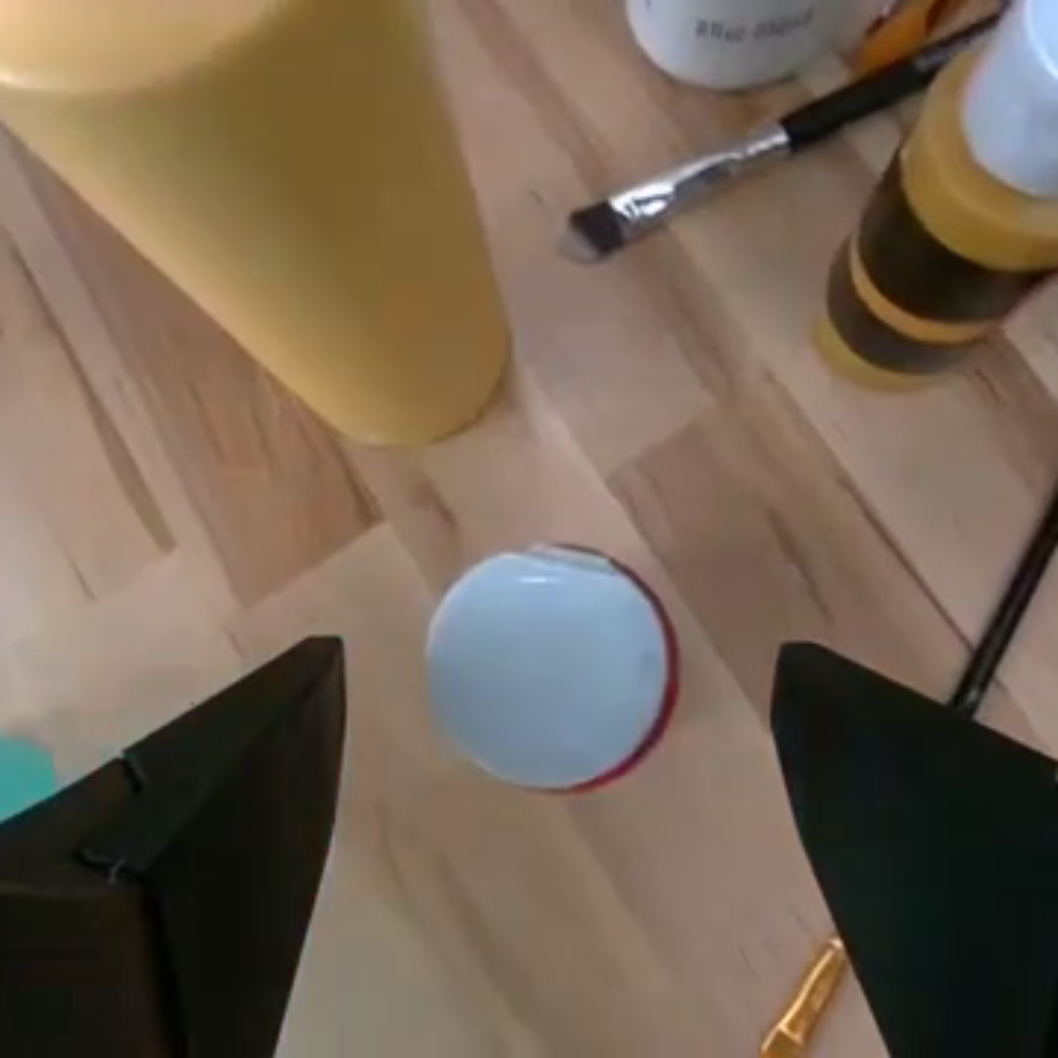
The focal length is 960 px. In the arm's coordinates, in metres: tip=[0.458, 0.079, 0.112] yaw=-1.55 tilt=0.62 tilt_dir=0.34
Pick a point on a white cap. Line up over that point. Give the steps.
White cap: pixel (548, 674)
Spot straight below the gripper: (570, 702)
Error right in the image ≈ 0.000 m
Error up in the image ≈ 0.002 m
Image right, in the arm's axes = (cos(yaw), sin(yaw)) = (cos(-1.55), sin(-1.55)) = (0.021, -1.000)
Image up, in the arm's axes = (-sin(yaw), cos(yaw)) = (1.000, 0.021)
Move = error right × image right + error up × image up = 0.000 × (0.021, -1.000) + 0.002 × (1.000, 0.021) = (0.002, 0.000) m
New position = tip + move = (0.458, 0.079) + (0.002, 0.000) = (0.460, 0.079) m
Length of the move = √(0.002² + 0.000²) = 0.002 m
Lined up before moving (within 0.02 m)? 0.002 < 0.02, so yes
